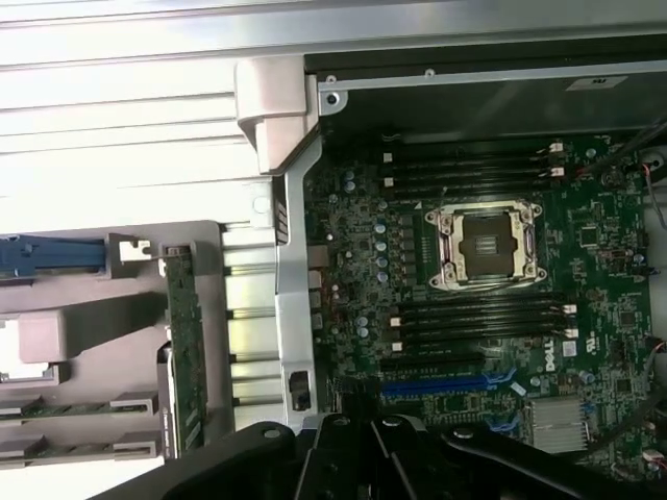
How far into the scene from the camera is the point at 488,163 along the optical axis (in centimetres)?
35.4

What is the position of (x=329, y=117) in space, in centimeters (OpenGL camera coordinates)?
(-0.1, 7.1, -21.1)

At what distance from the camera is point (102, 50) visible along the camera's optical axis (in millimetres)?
371

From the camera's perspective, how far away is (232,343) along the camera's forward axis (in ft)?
1.215

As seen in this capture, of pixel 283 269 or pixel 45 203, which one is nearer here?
pixel 283 269

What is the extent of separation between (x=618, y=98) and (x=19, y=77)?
494mm

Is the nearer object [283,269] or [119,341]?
[283,269]

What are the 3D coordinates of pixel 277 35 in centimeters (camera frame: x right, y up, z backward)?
(-4.9, 19.9, -36.9)

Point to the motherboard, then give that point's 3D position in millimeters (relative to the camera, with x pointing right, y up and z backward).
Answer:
[365,261], at (28, -6, -354)

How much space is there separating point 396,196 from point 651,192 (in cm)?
21.3

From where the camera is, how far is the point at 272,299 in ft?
1.217

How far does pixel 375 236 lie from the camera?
35.4 centimetres

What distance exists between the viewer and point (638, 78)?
0.799 ft

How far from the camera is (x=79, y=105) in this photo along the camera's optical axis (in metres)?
0.371

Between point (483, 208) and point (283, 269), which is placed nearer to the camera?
point (283, 269)

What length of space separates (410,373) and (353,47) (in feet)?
0.964

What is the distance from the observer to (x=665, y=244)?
1.187ft

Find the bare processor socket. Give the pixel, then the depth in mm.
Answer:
(489,243), 353 mm

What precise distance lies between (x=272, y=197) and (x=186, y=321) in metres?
0.147
